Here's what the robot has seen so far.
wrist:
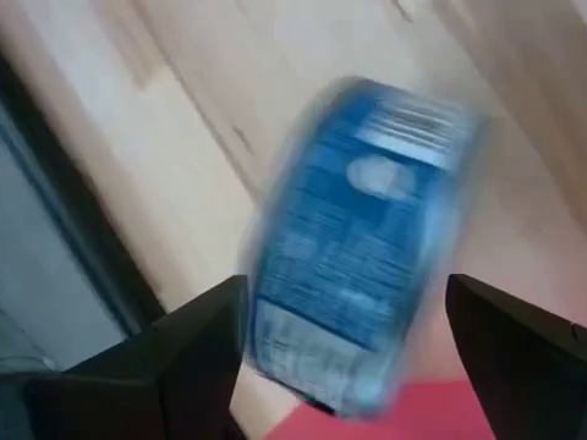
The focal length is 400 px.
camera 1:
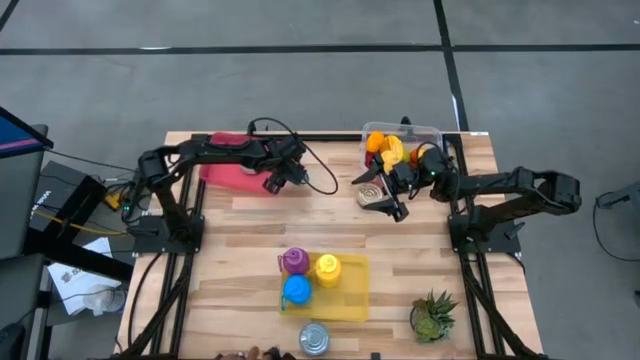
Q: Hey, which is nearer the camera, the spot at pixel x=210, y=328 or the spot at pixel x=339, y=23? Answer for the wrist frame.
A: spot at pixel x=210, y=328
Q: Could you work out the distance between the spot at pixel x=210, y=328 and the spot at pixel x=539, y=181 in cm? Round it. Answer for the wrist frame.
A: 11
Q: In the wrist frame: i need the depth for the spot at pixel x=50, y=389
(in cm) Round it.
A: 4
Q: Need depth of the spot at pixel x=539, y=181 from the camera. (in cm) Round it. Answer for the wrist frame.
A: 12
